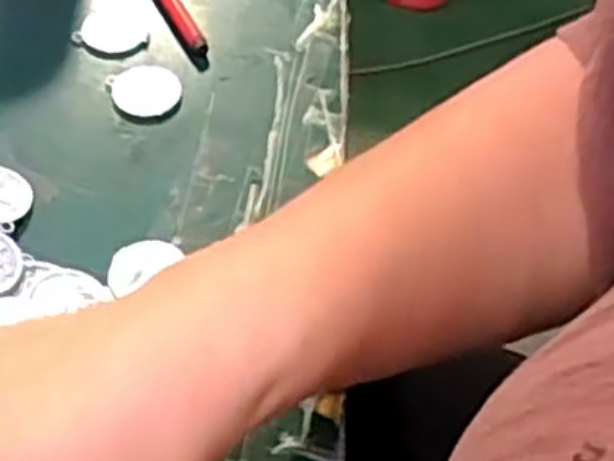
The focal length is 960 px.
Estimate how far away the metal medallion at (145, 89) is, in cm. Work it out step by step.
Edges: (108, 92), (183, 92)
Actual size ≈ 3.3 cm
Size in the image = 183 - 108 = 75 px
Distance = focal length × actual size / size in the image = 960 × 3.3 / 75 = 42.2 cm
